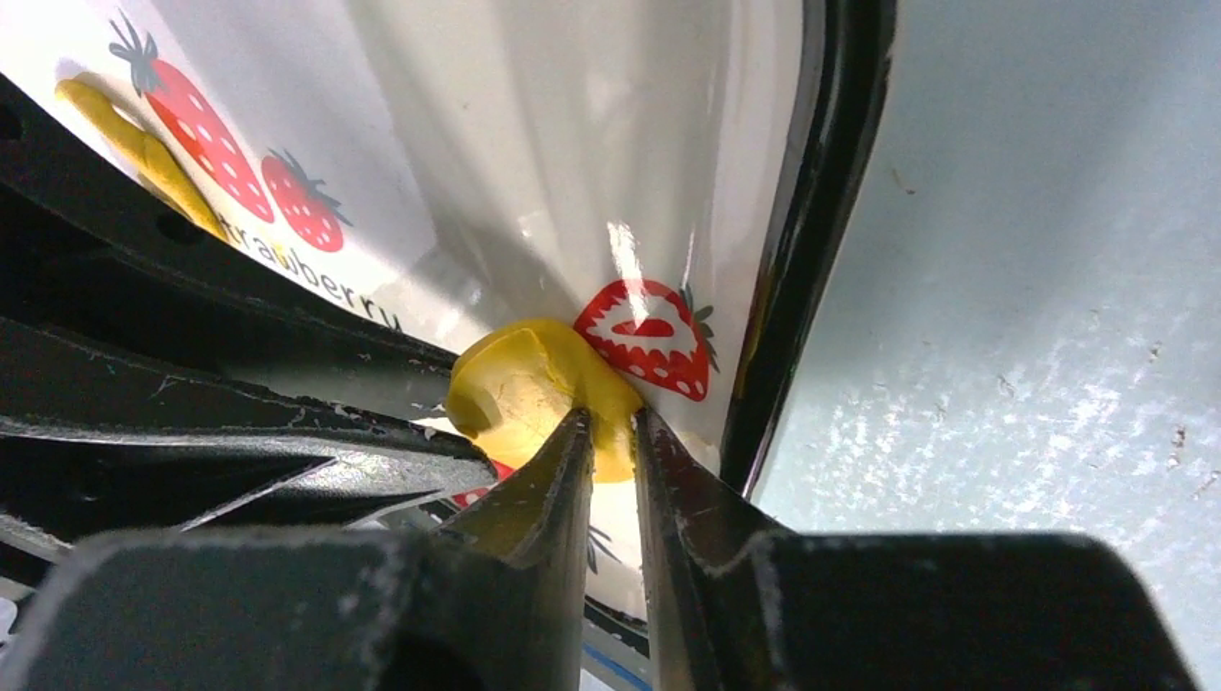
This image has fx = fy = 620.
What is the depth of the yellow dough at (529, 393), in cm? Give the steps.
Actual size ≈ 4.5 cm
Edge pixels: (450, 381), (635, 410)
Size in the image = √((635 − 450)² + (410 − 381)²) = 187 px
Depth = focal length × actual size / size in the image = 620 × 4.5 / 187 = 14.9 cm
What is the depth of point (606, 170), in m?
0.103
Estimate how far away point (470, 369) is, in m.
0.146
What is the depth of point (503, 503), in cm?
8.8
